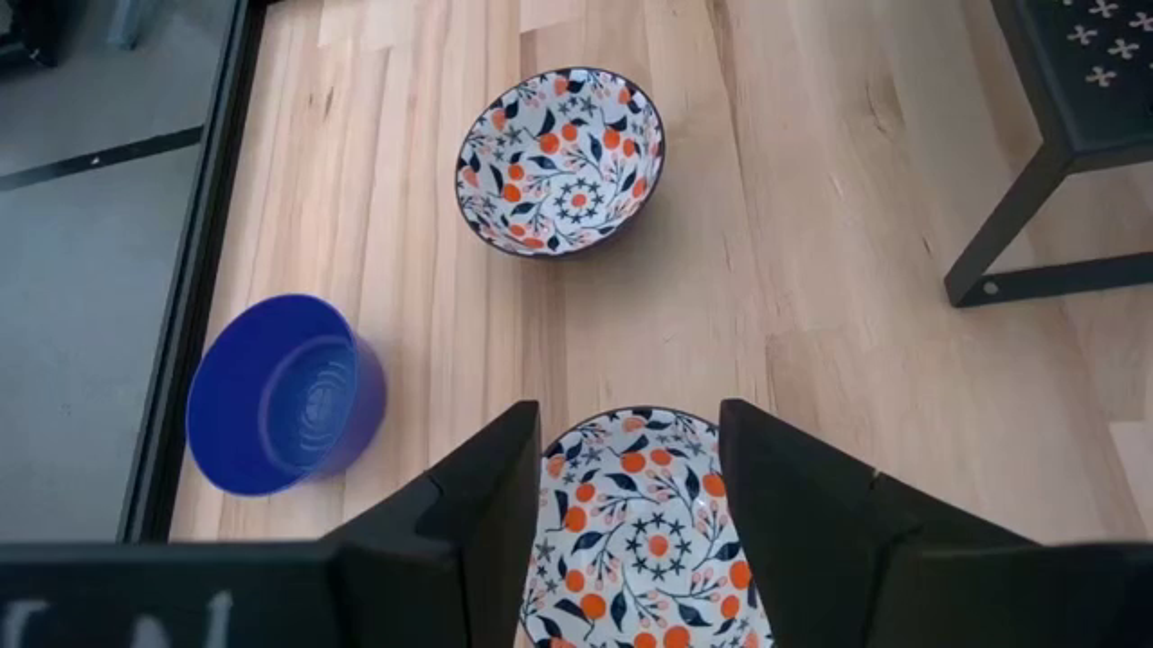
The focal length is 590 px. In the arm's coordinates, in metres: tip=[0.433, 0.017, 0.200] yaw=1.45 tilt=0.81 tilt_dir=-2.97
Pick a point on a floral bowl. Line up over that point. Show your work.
Floral bowl: at (631, 530)
Spot straight below the gripper: (724, 528)
Error right in the image ≈ -0.045 m
Error up in the image ≈ 0.001 m
Image right, in the arm's axes = (cos(yaw), sin(yaw)) = (cos(1.45), sin(1.45)) = (0.121, 0.993)
Image up, in the arm's axes = (-sin(yaw), cos(yaw)) = (-0.993, 0.121)
Move = error right * image right + error up * image up = -0.045 * (0.121, 0.993) + 0.001 * (-0.993, 0.121) = (-0.006, -0.045) m
New position = tip + move = (0.433, 0.017) + (-0.006, -0.045) = (0.427, -0.028) m
Length of the move = sqrt((-0.006)^2 + (-0.045)^2) = 0.045 m
Lined up already (within 0.02 m)? 0.045 >= 0.02, so no
